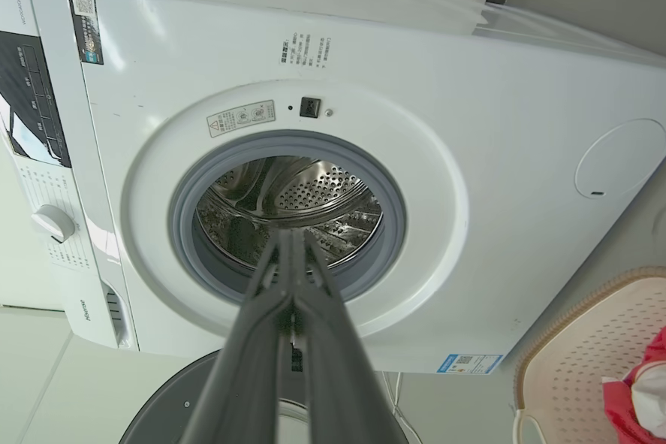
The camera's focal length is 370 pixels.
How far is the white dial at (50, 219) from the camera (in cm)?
47.8
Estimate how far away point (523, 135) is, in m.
0.426
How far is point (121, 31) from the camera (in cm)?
36.2
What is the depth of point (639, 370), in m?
0.414
